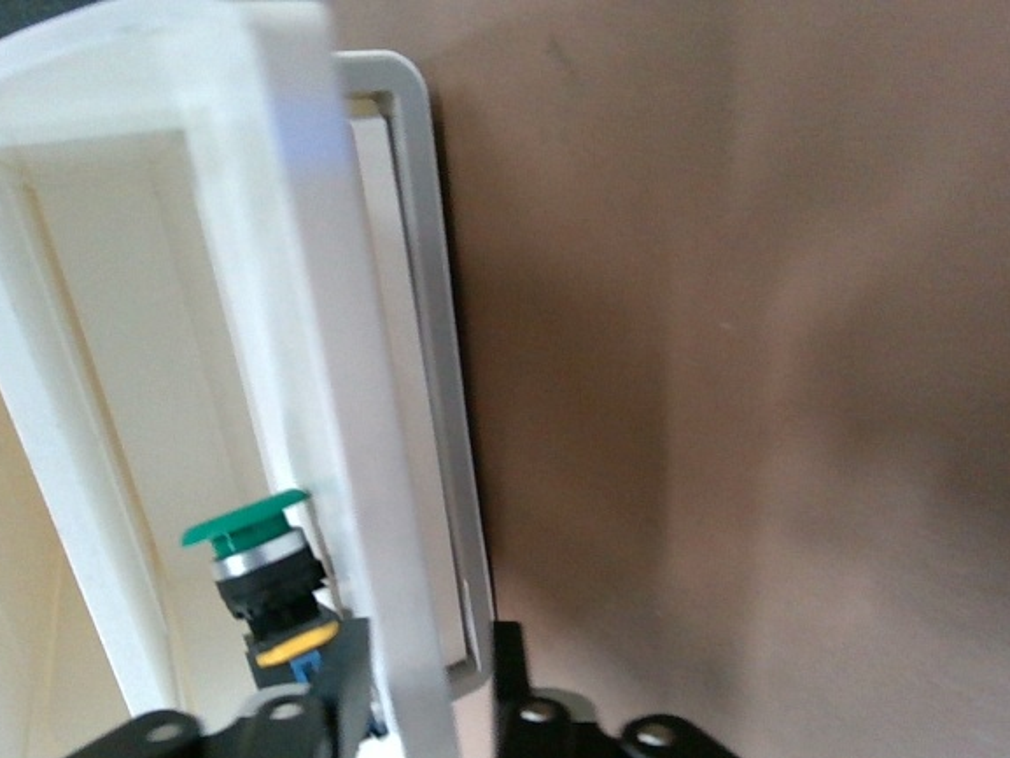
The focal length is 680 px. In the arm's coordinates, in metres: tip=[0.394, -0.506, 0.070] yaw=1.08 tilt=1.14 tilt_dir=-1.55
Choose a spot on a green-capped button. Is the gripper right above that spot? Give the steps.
Green-capped button: at (237, 533)
Spot straight below the gripper: (426, 684)
Offset right in the image ≈ -0.067 m
Offset up in the image ≈ 0.011 m
Image right, in the arm's axes = (cos(yaw), sin(yaw)) = (cos(1.08), sin(1.08)) = (0.471, 0.882)
Image up, in the arm's axes = (-sin(yaw), cos(yaw)) = (-0.882, 0.471)
Move = offset right * image right + offset up * image up = -0.067 * (0.471, 0.882) + 0.011 * (-0.882, 0.471) = (-0.041, -0.054) m
Target = tip + move = (0.394, -0.506) + (-0.041, -0.054) = (0.353, -0.560) m
Length of the move = sqrt((-0.041)^2 + (-0.054)^2) = 0.068 m
Lined up (within 0.02 m)? 0.068 >= 0.02, so no
